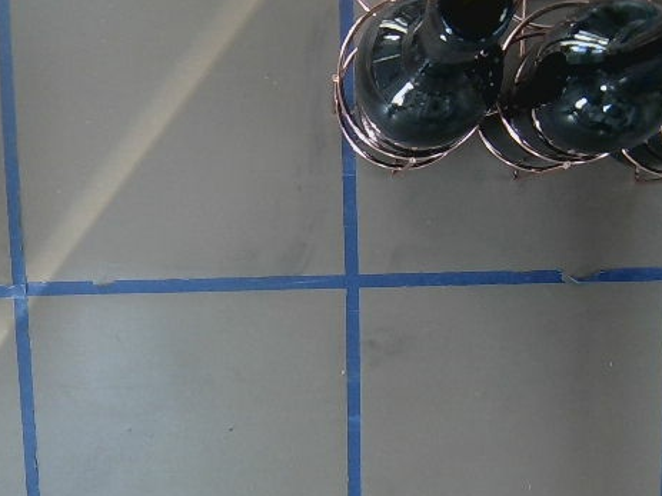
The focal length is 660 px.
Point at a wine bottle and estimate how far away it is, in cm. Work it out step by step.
Position in the image: (426, 100)
Edges: (355, 62), (502, 62)
Apparent span = 502 - 355 = 147 px
Real span ≈ 7.0 cm
Depth = focal length * real span / apparent span = 660 * 7.0 / 147 = 31.4 cm
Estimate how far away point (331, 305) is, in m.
0.486
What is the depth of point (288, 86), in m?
0.468
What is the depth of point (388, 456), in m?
0.499
